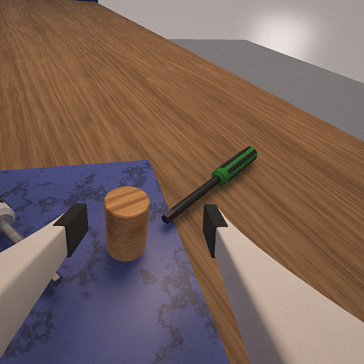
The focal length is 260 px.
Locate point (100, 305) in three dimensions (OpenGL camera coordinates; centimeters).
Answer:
(-4.6, -7.0, -14.5)

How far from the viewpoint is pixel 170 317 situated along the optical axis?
0.15 metres

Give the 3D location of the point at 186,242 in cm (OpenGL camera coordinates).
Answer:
(0.3, -4.4, -19.0)

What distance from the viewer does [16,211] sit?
0.612 ft

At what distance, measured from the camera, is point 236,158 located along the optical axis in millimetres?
258

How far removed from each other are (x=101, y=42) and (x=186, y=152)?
485 mm

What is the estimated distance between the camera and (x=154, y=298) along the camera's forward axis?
0.503 ft

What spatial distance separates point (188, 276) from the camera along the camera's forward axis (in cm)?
16.8

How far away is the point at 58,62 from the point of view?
0.46 meters

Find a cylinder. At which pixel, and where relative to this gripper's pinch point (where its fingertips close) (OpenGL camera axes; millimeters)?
[126,222], offset (-12, -3, -4)

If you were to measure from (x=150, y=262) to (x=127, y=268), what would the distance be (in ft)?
0.05

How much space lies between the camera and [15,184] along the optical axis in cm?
20.8

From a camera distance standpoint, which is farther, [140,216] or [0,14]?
[0,14]

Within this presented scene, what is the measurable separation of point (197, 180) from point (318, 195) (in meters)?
0.12

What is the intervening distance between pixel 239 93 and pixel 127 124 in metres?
0.23

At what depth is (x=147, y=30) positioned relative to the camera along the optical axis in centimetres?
78.8
